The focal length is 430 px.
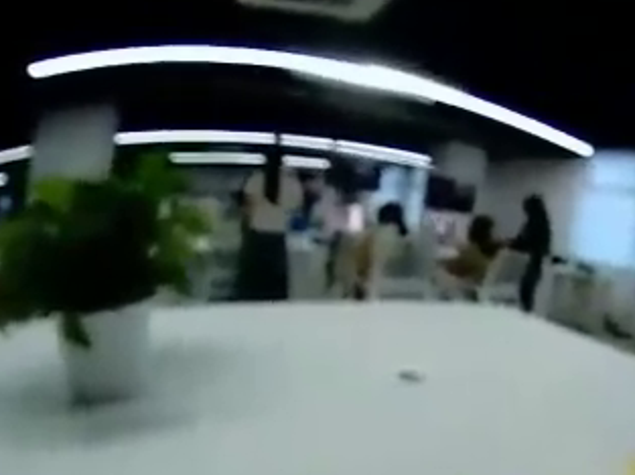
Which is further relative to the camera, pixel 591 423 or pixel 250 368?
pixel 250 368

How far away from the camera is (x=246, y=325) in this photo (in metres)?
0.908

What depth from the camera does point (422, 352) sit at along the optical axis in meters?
0.775

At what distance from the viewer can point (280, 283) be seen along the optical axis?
2928mm

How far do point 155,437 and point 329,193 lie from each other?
3.288 metres

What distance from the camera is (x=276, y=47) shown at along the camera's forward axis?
12.458 ft

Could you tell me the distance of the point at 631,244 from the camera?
3934 millimetres

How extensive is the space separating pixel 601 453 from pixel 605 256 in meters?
4.903

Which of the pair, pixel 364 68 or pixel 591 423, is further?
pixel 364 68

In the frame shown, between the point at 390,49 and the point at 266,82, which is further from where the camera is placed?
the point at 266,82

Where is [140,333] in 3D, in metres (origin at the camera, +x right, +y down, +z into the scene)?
(-0.250, 0.110, 0.548)

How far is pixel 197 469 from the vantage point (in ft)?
1.219

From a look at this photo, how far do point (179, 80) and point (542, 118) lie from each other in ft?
14.328

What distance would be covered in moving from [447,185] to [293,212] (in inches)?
60.80

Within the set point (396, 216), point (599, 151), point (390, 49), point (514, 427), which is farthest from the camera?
point (599, 151)

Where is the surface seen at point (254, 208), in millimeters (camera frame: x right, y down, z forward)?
(-426, -210, 2850)

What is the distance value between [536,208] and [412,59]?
200.7 centimetres

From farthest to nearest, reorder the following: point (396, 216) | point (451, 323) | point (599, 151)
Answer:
1. point (599, 151)
2. point (396, 216)
3. point (451, 323)

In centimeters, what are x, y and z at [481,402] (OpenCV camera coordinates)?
(23.3, 23.5, 54.3)

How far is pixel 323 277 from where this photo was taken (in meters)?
3.470

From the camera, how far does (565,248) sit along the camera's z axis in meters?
4.809

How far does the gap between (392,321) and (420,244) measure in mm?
1983

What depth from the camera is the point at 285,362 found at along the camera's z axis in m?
0.692
